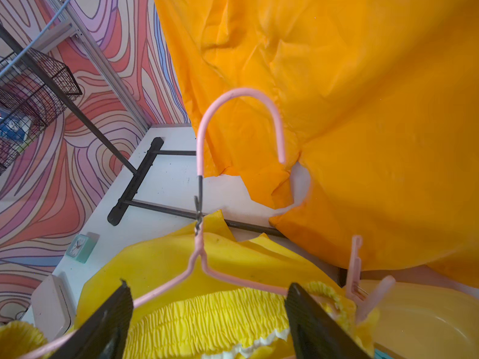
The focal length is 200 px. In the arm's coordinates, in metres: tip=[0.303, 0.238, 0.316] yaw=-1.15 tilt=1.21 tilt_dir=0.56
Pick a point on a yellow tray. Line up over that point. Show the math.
Yellow tray: pixel (433, 327)
Where the gripper would land: (279, 349)
Offset right in the picture: about 0.198 m
Offset up in the picture: about 0.018 m
Picture right, in the arm's axes = (cos(yaw), sin(yaw)) = (cos(-1.15), sin(-1.15)) = (0.408, -0.913)
Picture up, in the arm's axes = (-sin(yaw), cos(yaw)) = (0.913, 0.408)
Move = offset right * picture right + offset up * picture up = 0.198 * (0.408, -0.913) + 0.018 * (0.913, 0.408) = (0.097, -0.173) m
Target = tip + move = (0.303, 0.238) + (0.097, -0.173) = (0.400, 0.065) m
Length of the move = sqrt(0.097^2 + (-0.173)^2) = 0.198 m
Lined up to begin with (within 0.02 m)? 0.198 >= 0.02, so no
